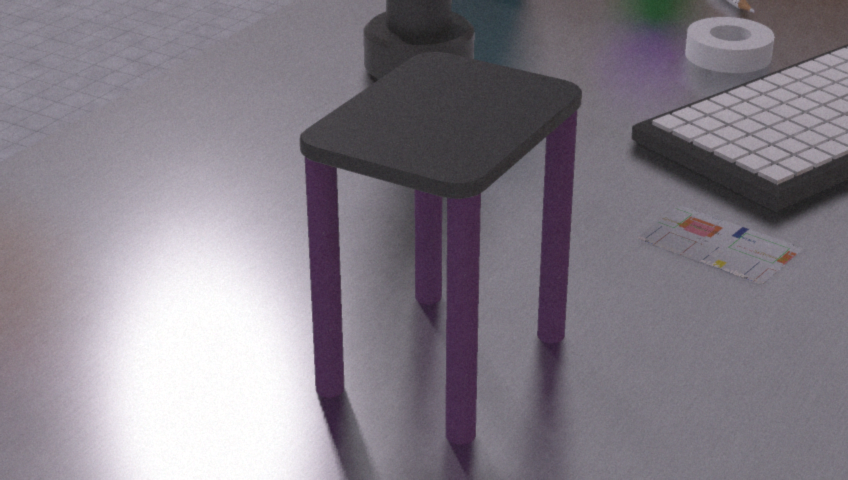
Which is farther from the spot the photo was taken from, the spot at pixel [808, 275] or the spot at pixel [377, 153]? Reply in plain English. That would be the spot at pixel [808, 275].
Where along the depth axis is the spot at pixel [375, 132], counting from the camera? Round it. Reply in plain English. 70 centimeters or so.
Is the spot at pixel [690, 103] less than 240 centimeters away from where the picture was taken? yes
